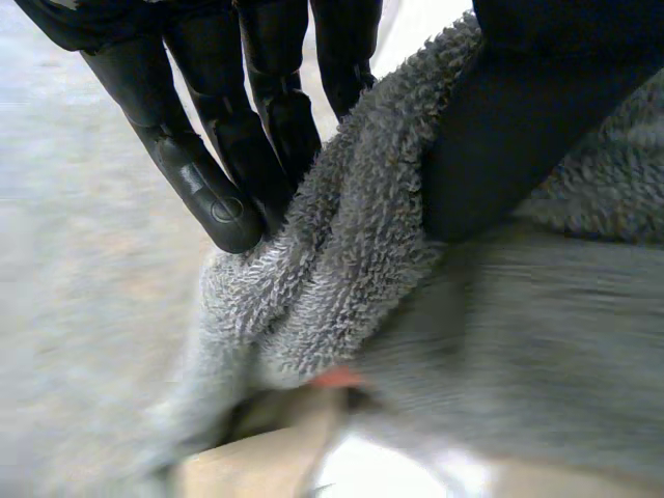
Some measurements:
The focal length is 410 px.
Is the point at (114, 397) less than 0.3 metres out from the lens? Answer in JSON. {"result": false}
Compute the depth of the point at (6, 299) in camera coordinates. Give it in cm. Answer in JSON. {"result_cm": 40.7}
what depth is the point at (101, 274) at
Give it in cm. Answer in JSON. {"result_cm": 43.8}
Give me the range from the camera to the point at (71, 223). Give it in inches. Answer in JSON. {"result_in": 16.7}
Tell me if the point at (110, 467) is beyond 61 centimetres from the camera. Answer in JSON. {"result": false}
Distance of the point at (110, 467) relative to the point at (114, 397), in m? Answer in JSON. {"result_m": 0.080}
